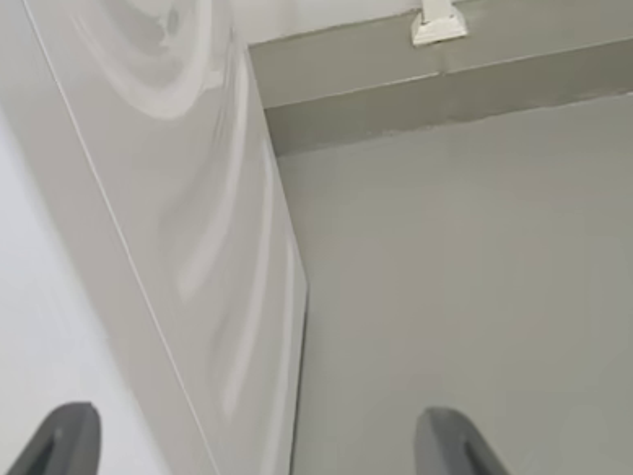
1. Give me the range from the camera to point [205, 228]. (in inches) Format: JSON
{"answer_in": 18}
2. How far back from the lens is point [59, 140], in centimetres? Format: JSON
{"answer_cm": 30}
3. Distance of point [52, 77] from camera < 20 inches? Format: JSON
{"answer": true}
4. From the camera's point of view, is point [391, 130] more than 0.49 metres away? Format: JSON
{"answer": true}
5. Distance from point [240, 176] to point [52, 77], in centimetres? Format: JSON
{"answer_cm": 27}
